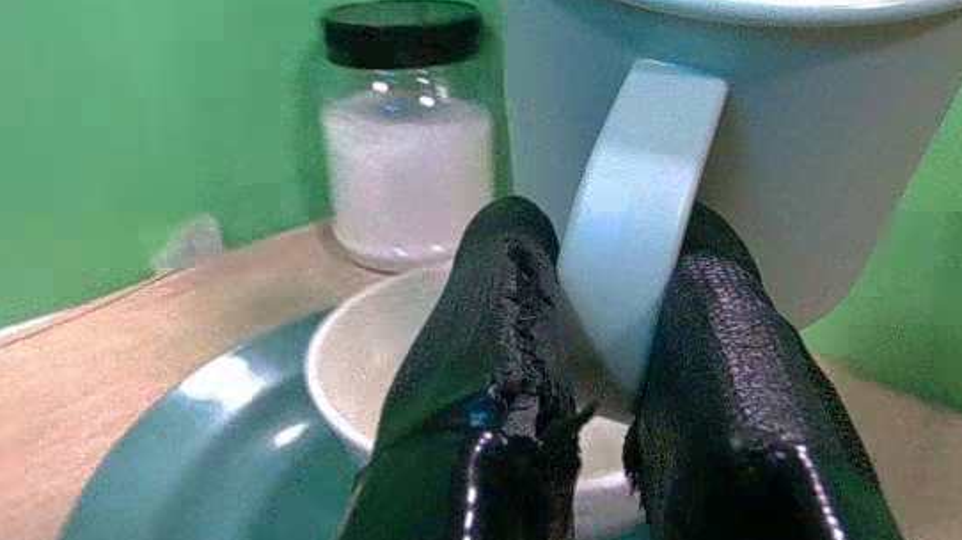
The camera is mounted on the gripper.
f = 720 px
The mug handle near (620,224) has a width of 1 cm.
Physically, the mug handle near (620,224) is about 3 cm in length.
Seen from the camera, the mug handle near (620,224) lies at a depth of 7 cm.
